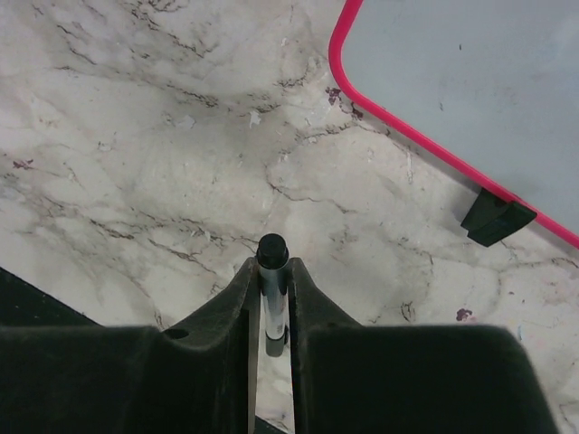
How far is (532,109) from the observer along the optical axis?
134 mm

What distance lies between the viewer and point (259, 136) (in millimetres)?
204

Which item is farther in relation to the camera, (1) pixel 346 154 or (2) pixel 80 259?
(2) pixel 80 259

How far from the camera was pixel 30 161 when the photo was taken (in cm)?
22.2

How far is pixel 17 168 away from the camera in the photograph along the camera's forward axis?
224mm

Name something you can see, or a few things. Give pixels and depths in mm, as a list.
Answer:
- marker [271,262]: 120 mm

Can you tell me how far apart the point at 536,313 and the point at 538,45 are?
6.36 inches

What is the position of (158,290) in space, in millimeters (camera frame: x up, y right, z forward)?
(-47, -88, 233)

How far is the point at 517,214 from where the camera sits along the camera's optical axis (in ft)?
0.534

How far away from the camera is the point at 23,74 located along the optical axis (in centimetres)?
21.0

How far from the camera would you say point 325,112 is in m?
0.197

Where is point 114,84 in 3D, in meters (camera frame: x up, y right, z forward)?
(0.079, -0.104, 0.206)

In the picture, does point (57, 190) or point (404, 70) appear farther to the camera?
point (57, 190)

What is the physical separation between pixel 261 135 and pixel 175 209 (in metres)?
0.071

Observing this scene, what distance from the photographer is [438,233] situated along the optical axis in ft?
0.676

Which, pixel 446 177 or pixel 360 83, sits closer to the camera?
pixel 360 83

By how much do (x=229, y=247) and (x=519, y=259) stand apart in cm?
17.3

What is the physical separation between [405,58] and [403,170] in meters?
0.070
